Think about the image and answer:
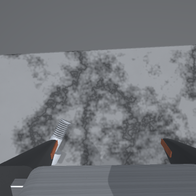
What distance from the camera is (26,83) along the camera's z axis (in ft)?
0.783

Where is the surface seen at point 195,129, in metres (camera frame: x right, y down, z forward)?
(0.154, 0.050, 0.249)

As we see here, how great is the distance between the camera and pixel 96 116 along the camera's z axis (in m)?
0.241

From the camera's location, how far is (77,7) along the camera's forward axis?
1.130 meters

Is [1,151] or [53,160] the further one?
[1,151]

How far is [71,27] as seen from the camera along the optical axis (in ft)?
3.649

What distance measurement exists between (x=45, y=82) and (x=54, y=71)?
0.070 feet

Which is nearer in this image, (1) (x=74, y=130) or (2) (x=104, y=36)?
(1) (x=74, y=130)

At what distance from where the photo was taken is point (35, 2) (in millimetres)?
1114

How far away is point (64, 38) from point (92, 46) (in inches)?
7.72

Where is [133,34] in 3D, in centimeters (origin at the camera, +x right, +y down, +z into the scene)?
(25.8, -46.0, 113.9)

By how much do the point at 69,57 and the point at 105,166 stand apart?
199 millimetres

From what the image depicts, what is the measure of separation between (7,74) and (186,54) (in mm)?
283

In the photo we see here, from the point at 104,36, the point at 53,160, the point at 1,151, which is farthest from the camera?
the point at 104,36

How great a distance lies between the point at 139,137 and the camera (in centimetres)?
24.2

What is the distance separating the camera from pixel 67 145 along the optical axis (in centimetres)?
23.4

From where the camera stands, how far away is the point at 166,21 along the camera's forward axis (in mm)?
1166
